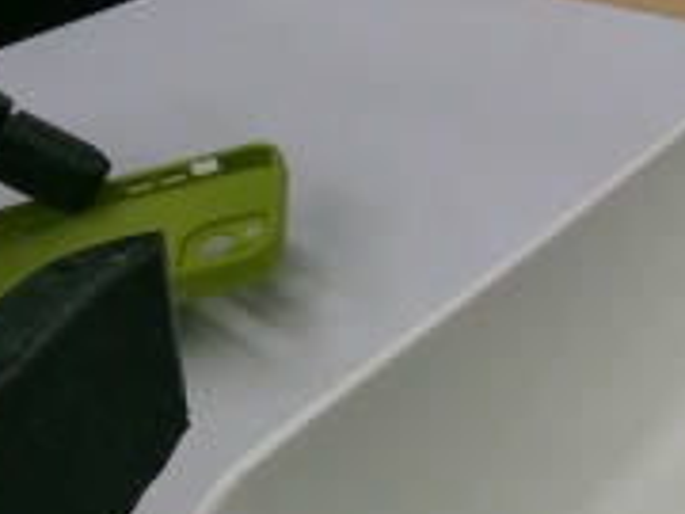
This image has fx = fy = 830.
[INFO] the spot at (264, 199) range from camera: 0.321m.
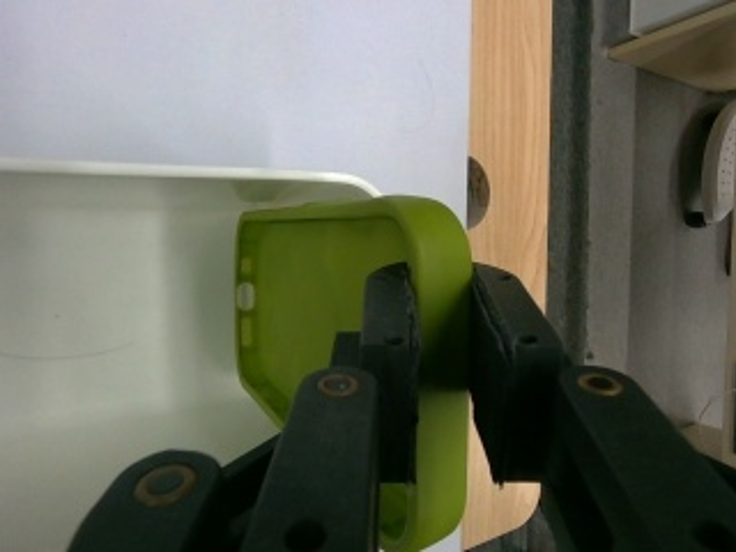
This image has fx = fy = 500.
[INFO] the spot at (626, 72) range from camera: 1.390m.
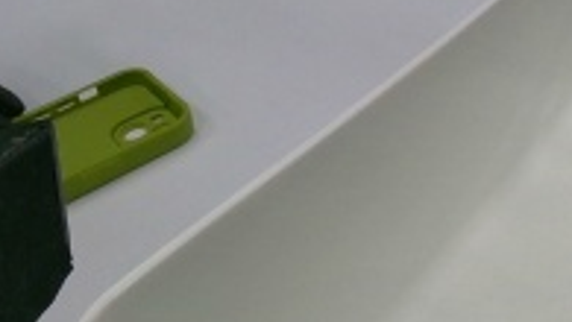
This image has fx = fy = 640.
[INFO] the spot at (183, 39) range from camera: 0.422m.
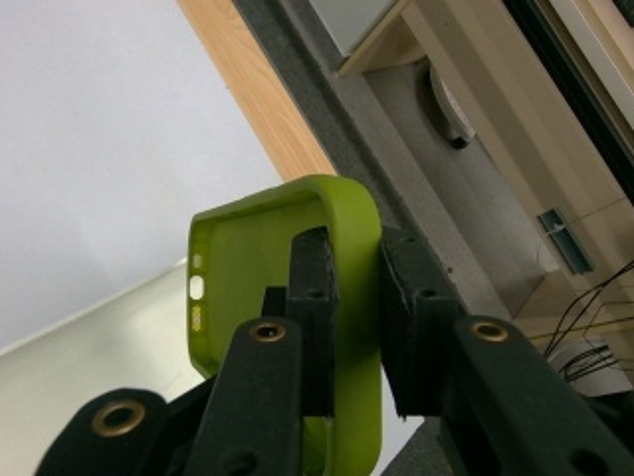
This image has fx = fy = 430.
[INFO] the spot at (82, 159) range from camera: 0.340m.
